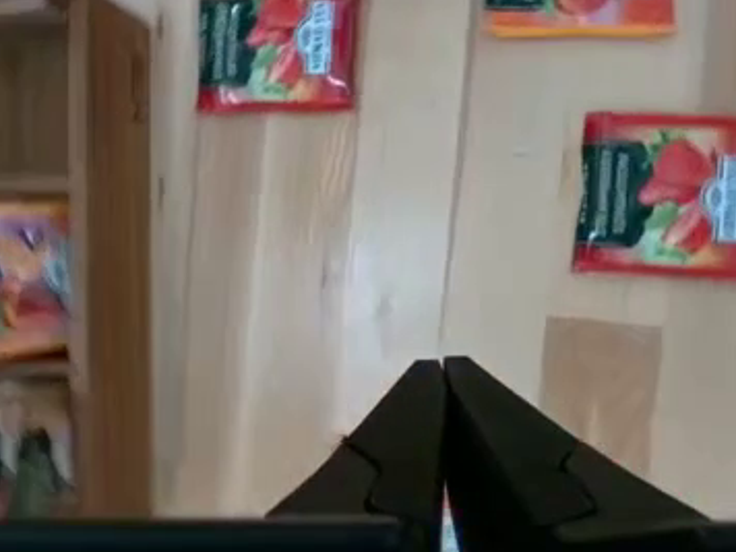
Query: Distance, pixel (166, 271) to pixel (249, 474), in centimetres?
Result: My estimate is 10.1 cm.
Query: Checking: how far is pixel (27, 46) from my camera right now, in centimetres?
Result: Around 32.4 cm.
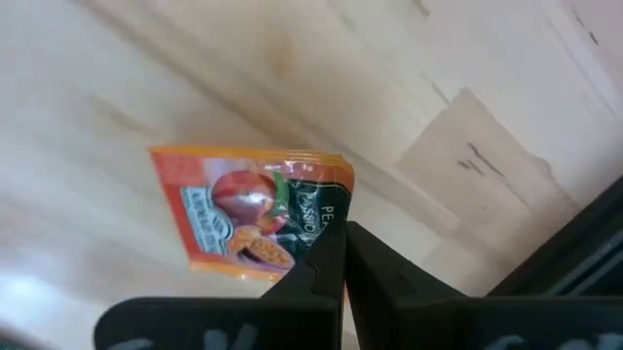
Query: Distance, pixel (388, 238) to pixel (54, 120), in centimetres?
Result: My estimate is 14.3 cm.
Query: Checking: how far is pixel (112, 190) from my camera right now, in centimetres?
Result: Around 12.2 cm.
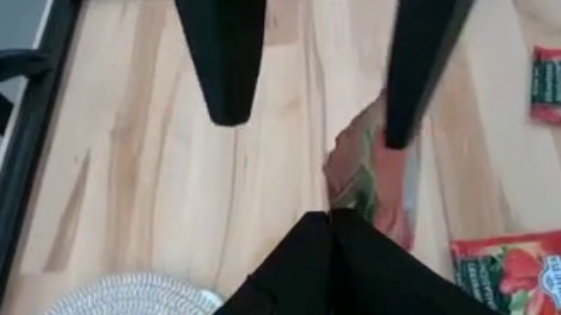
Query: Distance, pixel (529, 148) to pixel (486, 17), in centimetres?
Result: My estimate is 12.3 cm.
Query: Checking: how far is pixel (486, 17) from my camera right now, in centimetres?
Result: Around 43.6 cm.
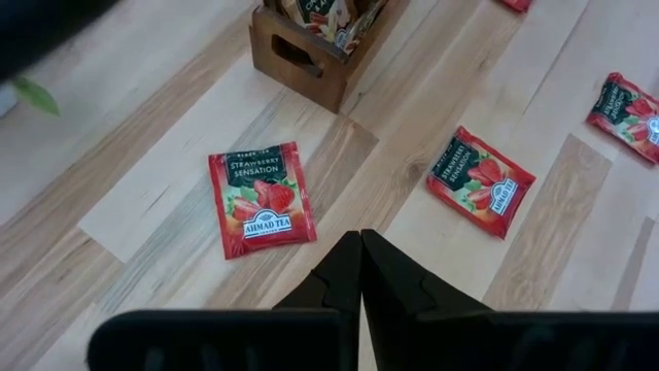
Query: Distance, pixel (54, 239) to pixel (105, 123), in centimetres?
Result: My estimate is 8.6 cm.
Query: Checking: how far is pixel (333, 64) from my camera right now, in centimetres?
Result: Around 21.2 cm.
